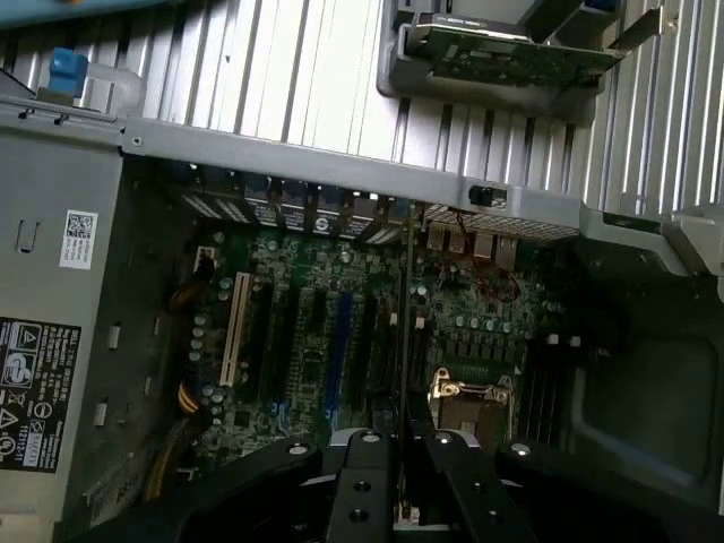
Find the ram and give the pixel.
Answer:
[404,328]

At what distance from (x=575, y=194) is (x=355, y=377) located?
0.855 ft

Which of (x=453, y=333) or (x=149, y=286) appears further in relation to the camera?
(x=453, y=333)

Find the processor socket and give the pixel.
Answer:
[470, 395]

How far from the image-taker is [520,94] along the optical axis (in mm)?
393

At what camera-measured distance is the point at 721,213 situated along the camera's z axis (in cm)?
24.4

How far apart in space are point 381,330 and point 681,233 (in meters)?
0.21

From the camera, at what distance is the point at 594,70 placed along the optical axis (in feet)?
1.14

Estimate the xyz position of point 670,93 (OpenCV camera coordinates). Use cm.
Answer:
(30.2, -17.9, 42.9)

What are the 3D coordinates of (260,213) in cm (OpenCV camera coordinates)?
(-6.5, -4.1, 29.0)

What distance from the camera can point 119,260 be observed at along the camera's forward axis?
0.699 ft

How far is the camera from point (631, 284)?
32.5 cm

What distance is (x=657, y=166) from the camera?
0.42 m

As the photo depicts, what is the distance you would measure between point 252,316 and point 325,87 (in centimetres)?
20.4

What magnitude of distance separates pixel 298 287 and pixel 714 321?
27.2cm

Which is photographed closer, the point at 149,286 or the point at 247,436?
the point at 149,286

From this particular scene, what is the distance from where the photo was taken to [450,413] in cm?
36.4

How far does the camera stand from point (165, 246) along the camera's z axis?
27.9 centimetres
